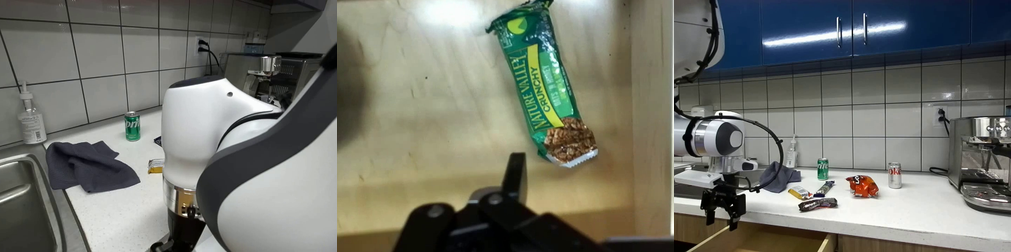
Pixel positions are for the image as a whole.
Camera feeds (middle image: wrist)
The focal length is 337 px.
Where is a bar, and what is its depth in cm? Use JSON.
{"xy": [544, 86], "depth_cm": 25.7}
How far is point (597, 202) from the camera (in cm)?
30.8
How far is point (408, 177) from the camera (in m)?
0.296
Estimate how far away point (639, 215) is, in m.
0.293
